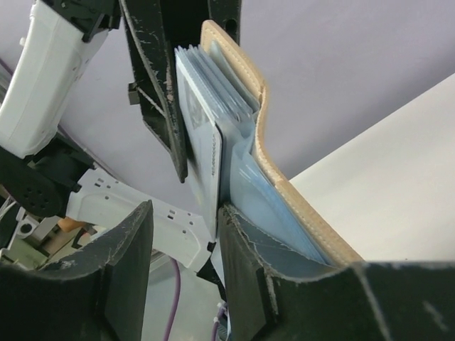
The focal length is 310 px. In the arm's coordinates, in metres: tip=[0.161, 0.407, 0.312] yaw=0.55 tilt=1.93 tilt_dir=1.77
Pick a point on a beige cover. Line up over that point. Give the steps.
Beige cover: at (212, 35)
Going straight down, the gripper lands: below the picture
Gap right in the picture ≈ 0.060 m
Gap up in the picture ≈ 0.024 m
Picture right, in the arm's axes = (cos(yaw), sin(yaw)) = (cos(0.55), sin(0.55)) = (0.853, 0.523)
Picture up, in the arm's axes = (-sin(yaw), cos(yaw)) = (-0.523, 0.853)
Move = gap right · picture right + gap up · picture up = 0.060 · (0.853, 0.523) + 0.024 · (-0.523, 0.853) = (0.039, 0.052) m
Goal = tip + move = (0.161, 0.407) + (0.039, 0.052) = (0.200, 0.459) m
Length of the move = √(0.039² + 0.052²) = 0.065 m
Lined up before moving (within 0.02 m)? 0.065 ≥ 0.02, so no
